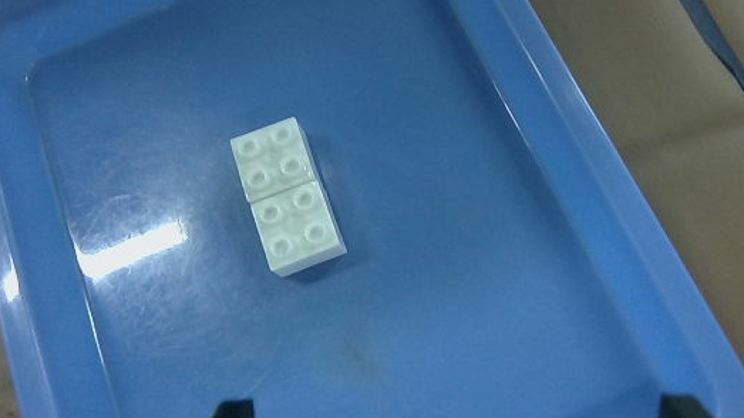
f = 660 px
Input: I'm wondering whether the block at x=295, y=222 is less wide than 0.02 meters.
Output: no
